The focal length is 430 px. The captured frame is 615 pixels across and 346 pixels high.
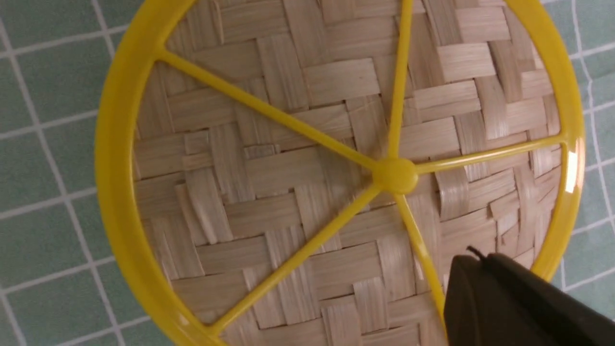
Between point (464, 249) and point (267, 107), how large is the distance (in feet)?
0.347

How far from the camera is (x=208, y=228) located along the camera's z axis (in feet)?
0.564

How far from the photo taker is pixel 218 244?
173mm

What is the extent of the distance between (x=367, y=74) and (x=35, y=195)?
0.180m

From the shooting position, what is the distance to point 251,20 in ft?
0.561

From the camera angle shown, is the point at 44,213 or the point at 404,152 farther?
the point at 44,213

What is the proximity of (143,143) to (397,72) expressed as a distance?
0.106 meters

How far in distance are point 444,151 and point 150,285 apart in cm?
13.3

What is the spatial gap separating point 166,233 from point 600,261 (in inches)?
11.63

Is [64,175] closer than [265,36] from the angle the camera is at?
No

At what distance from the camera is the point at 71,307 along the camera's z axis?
0.772 ft

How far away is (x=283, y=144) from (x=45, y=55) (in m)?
0.139

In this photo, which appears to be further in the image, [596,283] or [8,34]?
[596,283]

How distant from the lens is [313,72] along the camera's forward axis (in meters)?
0.173

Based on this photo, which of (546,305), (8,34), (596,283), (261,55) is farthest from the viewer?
(596,283)

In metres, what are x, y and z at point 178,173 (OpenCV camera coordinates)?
(-0.052, -0.002, 0.172)

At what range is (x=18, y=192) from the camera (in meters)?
0.224

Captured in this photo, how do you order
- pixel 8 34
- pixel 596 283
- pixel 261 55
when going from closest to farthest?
pixel 261 55, pixel 8 34, pixel 596 283

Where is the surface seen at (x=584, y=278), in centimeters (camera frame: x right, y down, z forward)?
(19.1, 7.0, 30.4)

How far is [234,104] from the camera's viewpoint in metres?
0.172

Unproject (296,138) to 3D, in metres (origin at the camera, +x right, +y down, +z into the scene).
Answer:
(-0.006, -0.016, 0.175)

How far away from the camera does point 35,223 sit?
0.745 feet

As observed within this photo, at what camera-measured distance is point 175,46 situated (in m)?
0.173
